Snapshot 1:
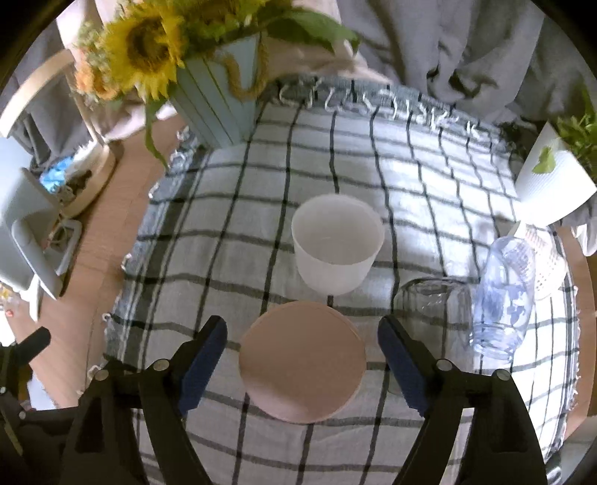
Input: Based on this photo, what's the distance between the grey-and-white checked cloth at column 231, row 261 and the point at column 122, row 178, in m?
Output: 0.30
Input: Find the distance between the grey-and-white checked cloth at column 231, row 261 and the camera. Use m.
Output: 0.22
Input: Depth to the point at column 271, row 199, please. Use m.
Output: 0.25
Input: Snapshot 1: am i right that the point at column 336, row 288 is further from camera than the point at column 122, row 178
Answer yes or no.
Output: no
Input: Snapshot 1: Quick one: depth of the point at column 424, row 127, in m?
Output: 0.31
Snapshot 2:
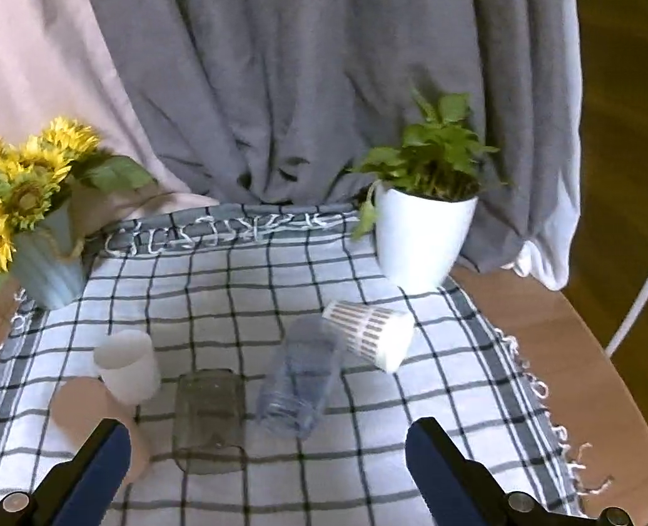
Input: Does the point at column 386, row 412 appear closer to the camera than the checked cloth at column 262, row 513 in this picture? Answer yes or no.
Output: no
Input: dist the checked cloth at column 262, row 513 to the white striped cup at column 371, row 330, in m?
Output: 0.22
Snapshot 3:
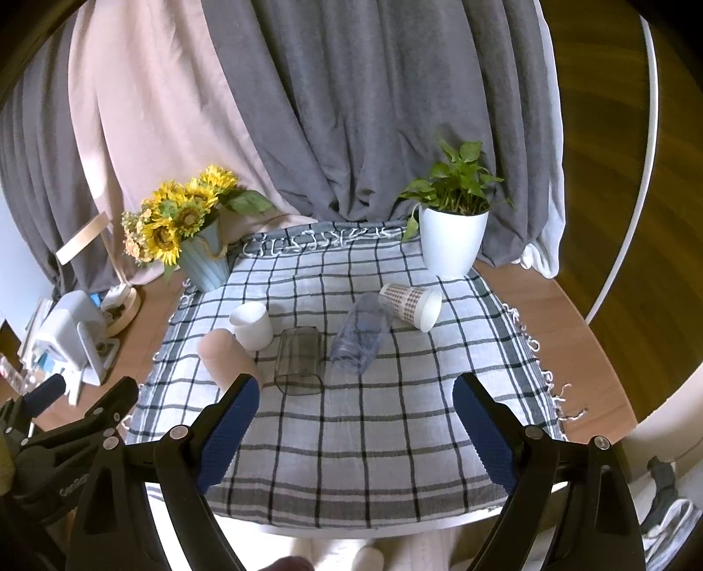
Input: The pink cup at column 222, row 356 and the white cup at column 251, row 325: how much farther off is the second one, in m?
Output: 0.09
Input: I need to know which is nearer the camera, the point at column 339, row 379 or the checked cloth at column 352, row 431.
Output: checked cloth at column 352, row 431
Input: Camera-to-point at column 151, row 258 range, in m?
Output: 0.41
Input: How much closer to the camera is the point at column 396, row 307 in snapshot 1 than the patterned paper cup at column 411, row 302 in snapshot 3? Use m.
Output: 0.22
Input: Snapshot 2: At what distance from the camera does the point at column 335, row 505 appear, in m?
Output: 0.30
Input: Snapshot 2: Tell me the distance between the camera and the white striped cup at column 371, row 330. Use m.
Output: 0.40
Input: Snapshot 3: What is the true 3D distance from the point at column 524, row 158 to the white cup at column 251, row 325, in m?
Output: 0.56
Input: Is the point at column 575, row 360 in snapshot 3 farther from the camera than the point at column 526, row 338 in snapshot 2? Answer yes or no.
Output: no
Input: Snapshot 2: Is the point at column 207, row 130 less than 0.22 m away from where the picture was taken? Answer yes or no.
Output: no
